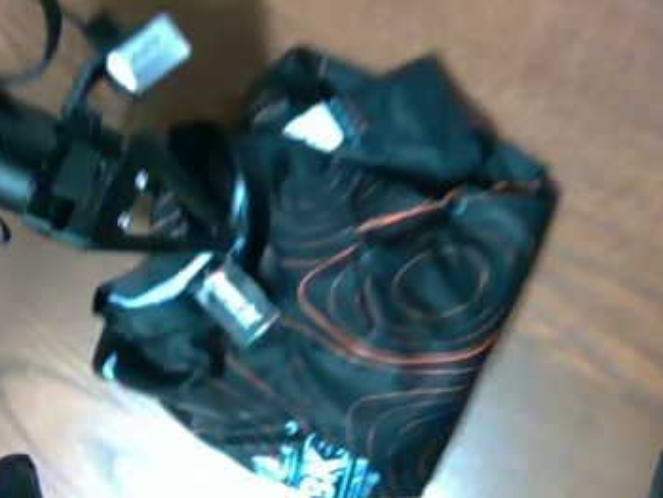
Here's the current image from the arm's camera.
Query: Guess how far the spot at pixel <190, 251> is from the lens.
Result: 33.1 centimeters
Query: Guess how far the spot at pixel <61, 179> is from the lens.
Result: 29.1 centimeters
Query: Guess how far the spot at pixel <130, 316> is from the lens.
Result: 35.4 centimeters
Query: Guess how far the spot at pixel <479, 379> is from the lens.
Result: 35.3 centimeters
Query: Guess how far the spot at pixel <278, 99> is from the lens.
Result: 37.1 centimeters
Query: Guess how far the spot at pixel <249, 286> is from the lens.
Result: 34.5 centimeters
